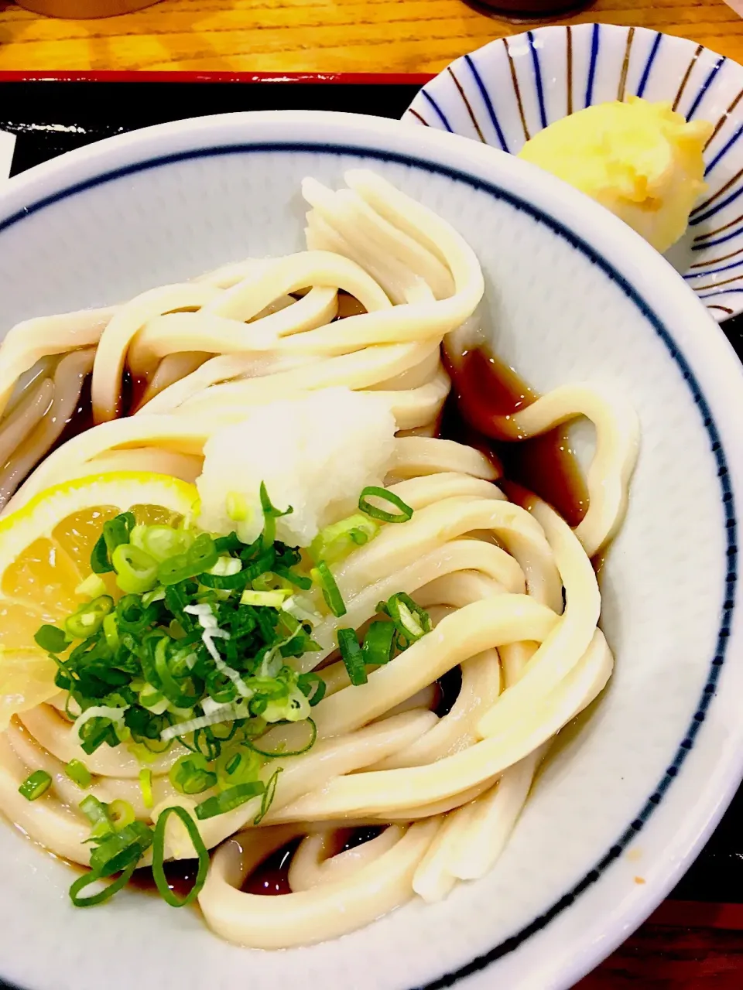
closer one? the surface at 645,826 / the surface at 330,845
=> The surface at 645,826
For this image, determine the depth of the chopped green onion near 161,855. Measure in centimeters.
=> ~24.4 cm
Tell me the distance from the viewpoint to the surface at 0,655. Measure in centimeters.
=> ~25.1 cm
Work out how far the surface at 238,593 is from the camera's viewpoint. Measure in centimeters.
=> ~24.5 cm
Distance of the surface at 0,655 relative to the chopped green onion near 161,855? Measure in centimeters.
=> ~5.4 cm
